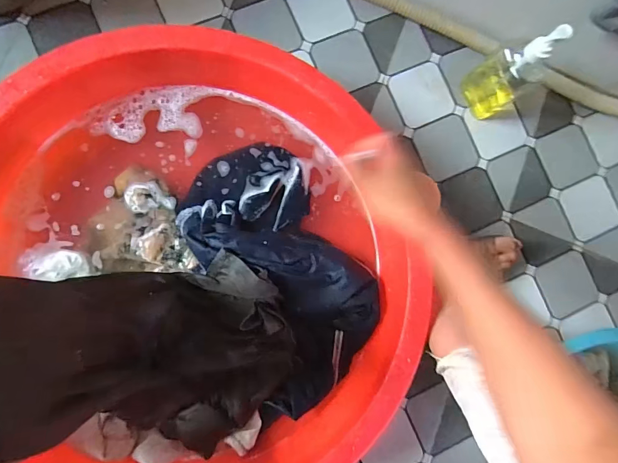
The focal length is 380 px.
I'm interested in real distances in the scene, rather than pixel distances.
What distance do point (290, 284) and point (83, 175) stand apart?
13.64 inches

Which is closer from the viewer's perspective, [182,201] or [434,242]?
[434,242]

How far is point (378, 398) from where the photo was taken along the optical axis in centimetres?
52.2

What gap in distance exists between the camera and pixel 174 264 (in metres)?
0.566

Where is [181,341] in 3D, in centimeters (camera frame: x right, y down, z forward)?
(-17.4, 15.0, 51.5)

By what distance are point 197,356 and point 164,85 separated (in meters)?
0.409

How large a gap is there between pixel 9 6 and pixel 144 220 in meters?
0.432

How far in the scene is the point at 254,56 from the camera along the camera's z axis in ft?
1.763

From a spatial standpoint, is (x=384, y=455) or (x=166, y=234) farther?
(x=384, y=455)

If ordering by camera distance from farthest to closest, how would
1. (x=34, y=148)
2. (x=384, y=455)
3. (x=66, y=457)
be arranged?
1. (x=384, y=455)
2. (x=34, y=148)
3. (x=66, y=457)

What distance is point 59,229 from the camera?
54.8cm

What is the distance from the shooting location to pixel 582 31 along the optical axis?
73.0 centimetres

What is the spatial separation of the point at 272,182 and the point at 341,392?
335 mm

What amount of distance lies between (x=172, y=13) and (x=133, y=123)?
0.762 ft

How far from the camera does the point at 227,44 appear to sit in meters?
0.537

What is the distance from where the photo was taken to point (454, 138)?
28.39 inches

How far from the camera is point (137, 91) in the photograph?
581 mm

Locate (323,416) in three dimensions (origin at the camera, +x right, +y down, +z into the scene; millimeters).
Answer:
(21, 275, 565)

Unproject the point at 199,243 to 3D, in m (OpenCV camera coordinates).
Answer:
(-0.160, 0.018, 0.557)

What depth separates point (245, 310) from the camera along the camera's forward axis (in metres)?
0.528

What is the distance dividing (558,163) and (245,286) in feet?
2.196

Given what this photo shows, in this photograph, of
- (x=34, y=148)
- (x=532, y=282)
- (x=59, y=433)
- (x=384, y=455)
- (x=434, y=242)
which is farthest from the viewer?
(x=532, y=282)

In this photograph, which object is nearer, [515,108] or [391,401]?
[391,401]
